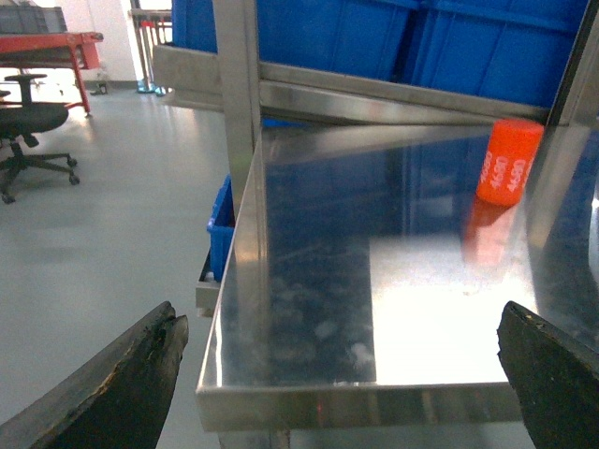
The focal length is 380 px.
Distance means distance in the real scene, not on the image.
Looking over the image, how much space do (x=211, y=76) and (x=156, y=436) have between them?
694 millimetres

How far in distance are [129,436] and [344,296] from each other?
218 millimetres

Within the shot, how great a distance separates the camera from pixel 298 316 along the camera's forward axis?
0.267m

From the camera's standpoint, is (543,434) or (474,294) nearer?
(543,434)

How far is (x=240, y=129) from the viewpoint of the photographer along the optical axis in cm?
68.9

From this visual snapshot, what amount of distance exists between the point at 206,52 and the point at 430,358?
2.113ft

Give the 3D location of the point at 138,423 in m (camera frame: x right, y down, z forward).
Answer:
(-0.036, 0.041, 0.080)

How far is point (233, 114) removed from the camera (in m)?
0.675

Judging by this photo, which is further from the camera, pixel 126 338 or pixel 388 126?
pixel 388 126

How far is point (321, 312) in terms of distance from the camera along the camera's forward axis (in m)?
0.270

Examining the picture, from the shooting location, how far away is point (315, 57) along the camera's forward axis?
2.519 feet

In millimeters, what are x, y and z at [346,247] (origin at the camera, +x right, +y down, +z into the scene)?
(37, 14, 345)

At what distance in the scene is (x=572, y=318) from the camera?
0.266 metres

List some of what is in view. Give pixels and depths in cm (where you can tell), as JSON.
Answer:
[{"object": "office chair", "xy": [28, 131]}, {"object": "capacitor", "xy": [509, 161], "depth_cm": 39.2}]

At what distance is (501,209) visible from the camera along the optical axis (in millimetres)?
410

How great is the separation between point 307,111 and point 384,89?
0.519 ft

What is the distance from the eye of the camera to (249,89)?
656 mm

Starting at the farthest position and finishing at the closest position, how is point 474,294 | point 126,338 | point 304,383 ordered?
point 474,294, point 304,383, point 126,338
